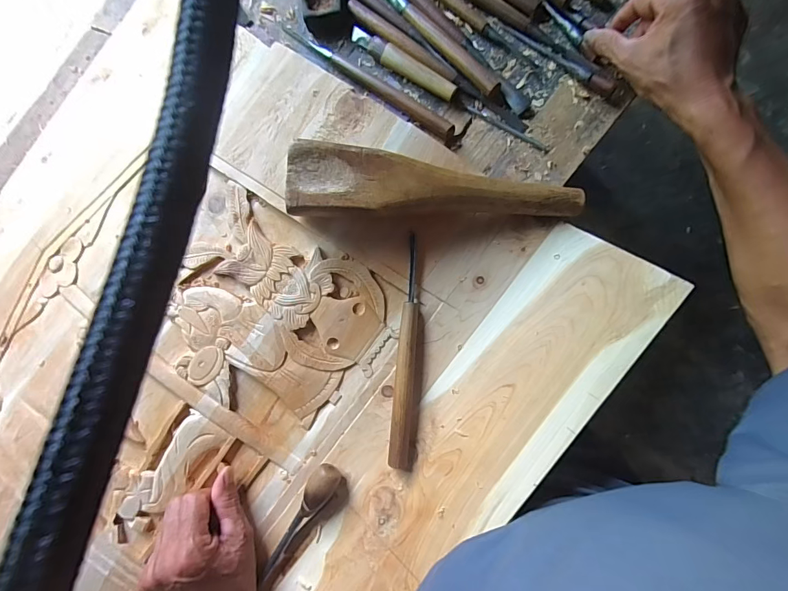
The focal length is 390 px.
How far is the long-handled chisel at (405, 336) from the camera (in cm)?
39.3
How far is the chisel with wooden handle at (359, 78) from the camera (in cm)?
45.0
